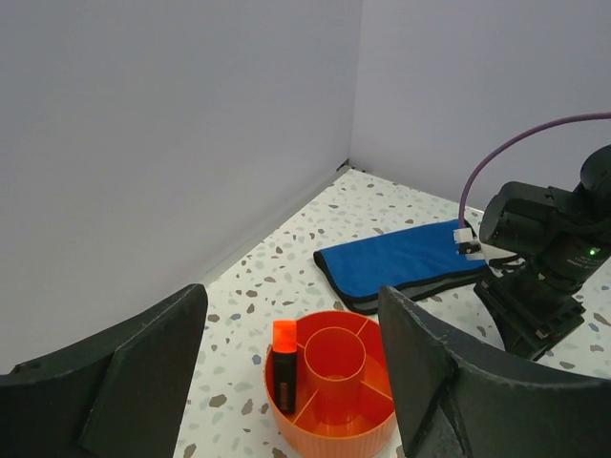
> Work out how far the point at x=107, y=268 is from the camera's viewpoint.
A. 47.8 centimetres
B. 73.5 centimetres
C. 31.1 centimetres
A
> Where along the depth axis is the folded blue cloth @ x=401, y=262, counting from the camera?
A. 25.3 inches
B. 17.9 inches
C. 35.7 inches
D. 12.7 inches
A
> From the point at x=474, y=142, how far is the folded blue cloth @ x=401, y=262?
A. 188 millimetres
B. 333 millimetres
B
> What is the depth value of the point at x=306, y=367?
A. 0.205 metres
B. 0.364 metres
B
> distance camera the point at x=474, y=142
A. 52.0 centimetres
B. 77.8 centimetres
B
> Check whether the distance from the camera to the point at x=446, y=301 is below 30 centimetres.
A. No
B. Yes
A
